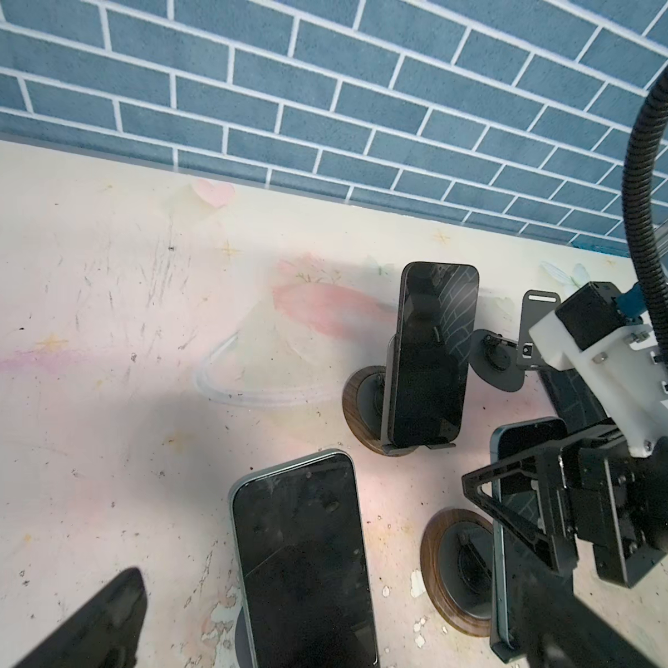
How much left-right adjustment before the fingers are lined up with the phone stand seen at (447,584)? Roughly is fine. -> 10cm right
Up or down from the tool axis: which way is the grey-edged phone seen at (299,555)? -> down
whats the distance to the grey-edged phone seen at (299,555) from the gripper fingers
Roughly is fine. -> around 11cm
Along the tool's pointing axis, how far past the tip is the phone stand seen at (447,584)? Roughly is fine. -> around 14cm
